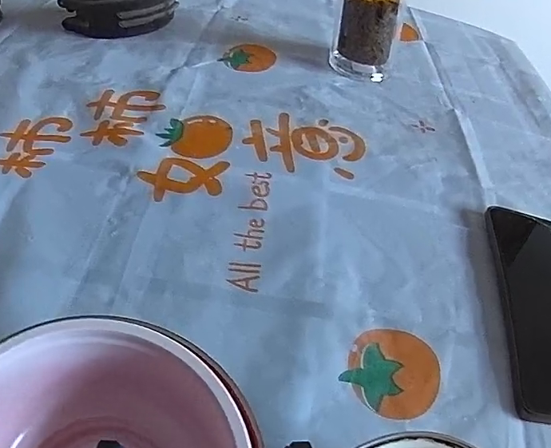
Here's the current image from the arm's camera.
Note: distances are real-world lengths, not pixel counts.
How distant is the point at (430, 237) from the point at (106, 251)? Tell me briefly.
About 20.8 cm, straight-line.

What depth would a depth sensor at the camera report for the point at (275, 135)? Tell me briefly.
Looks like 38.0 cm.

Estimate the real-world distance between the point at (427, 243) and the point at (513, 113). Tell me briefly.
approx 26.0 cm

